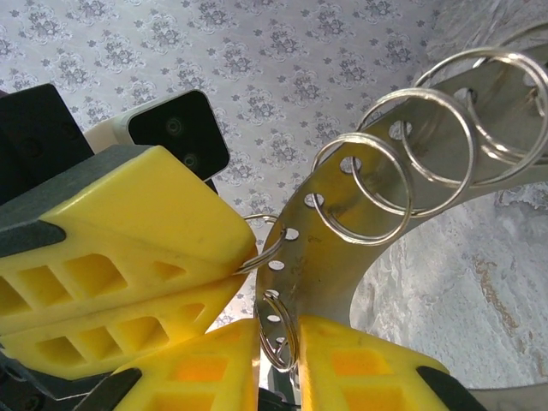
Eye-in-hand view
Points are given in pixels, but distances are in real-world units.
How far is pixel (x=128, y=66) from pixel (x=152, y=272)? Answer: 61.1 cm.
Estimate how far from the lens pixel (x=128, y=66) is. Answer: 57.4 cm.
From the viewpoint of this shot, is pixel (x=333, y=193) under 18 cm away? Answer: Yep.
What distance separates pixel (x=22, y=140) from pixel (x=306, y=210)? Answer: 9.3 cm.
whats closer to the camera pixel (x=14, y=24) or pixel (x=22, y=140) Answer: Pixel (x=22, y=140).
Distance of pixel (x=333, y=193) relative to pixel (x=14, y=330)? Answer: 8.1 cm.
